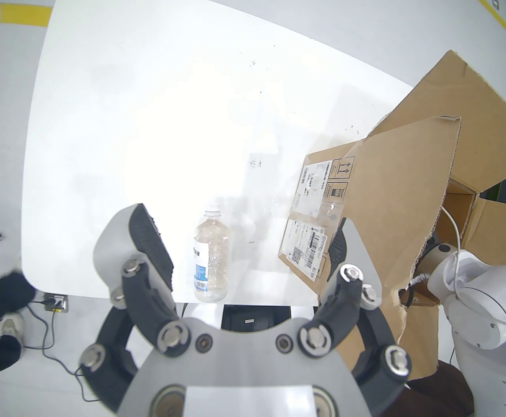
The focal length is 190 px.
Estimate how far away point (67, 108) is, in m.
0.30
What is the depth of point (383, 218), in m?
0.19
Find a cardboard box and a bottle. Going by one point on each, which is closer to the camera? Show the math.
Cardboard box: at (390, 181), depth ≈ 18.8 cm
Bottle: at (211, 235), depth ≈ 34.0 cm
Comparison: 18.8 < 34.0
Closer to the camera: cardboard box
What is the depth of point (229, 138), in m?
0.37
